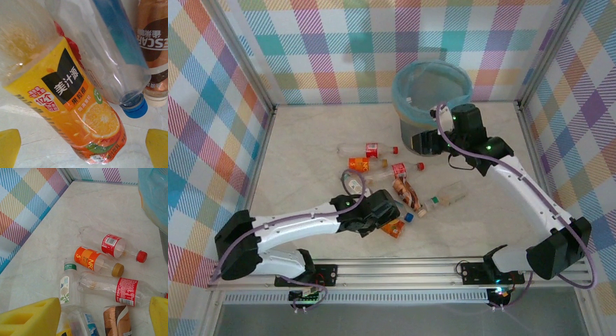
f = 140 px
<question>Left or right of the gripper: the orange-labelled bottle located at (x=93, y=260)?</question>
<answer>left</answer>
<question>Which direction and how far sideways to align the fingertips with the small white bottle located at (x=65, y=287)?</question>
<answer>left by 0.105m</answer>
<question>What forward distance along the gripper's axis separates the fingertips from the orange-labelled bottle located at (x=93, y=260)?</question>
<answer>0.273m</answer>
<question>Along the approach vector, what's the offset from the TCP to the small white bottle located at (x=65, y=287)?</question>
<answer>0.234m</answer>
